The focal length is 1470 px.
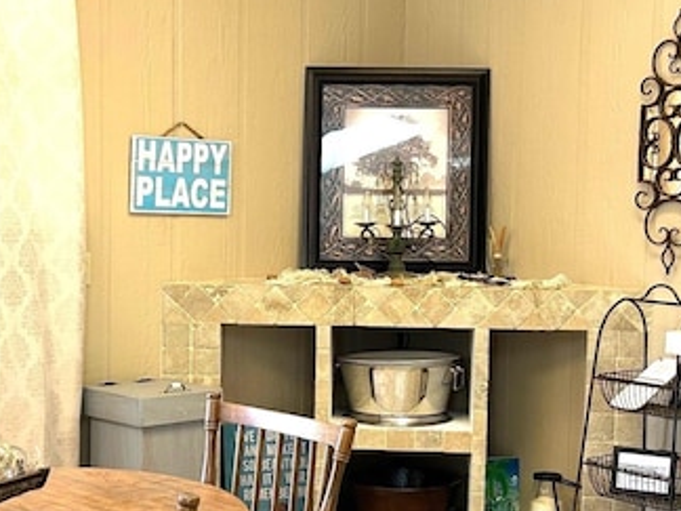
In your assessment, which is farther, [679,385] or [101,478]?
[679,385]

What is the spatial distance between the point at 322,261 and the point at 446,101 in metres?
0.76

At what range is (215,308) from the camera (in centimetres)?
515

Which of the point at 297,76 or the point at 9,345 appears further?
the point at 297,76

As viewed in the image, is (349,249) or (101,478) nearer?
(101,478)

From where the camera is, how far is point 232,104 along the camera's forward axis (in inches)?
212

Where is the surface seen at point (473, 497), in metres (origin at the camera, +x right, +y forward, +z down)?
(0.47, 5.19, 0.85)

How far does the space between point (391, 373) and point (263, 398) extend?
1.91 ft

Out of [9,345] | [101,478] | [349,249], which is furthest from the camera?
[349,249]

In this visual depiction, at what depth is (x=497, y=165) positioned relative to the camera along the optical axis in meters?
5.63

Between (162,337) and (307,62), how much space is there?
47.7 inches

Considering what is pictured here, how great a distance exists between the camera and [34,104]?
477 centimetres

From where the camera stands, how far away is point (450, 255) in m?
5.58

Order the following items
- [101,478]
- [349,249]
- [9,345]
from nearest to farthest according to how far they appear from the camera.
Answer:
[101,478] < [9,345] < [349,249]

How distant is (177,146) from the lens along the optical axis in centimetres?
522

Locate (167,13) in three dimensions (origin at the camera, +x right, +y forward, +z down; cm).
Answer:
(-61, 518, -85)

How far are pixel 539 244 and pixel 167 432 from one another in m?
1.61

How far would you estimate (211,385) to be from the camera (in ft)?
16.8

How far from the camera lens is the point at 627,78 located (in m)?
5.18

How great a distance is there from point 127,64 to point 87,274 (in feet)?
2.44

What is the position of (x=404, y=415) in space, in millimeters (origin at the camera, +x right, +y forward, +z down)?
(228, 5224, 569)

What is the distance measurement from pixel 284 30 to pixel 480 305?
1292 millimetres

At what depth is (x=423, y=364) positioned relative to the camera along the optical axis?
5215 mm
